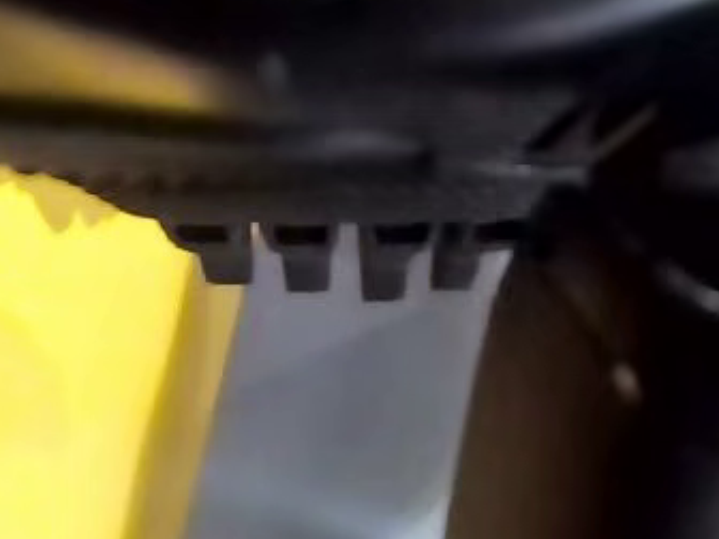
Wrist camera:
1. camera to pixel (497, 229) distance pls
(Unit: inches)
Roughly 3.6 inches.
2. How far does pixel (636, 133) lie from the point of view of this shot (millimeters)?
Roughly 55 millimeters.
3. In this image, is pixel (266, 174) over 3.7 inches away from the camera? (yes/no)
No.
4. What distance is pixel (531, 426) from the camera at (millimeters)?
Roughly 58 millimeters.
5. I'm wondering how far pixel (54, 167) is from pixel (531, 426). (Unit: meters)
Roughly 0.052 meters.
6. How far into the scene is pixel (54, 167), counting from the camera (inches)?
Roughly 2.5 inches.
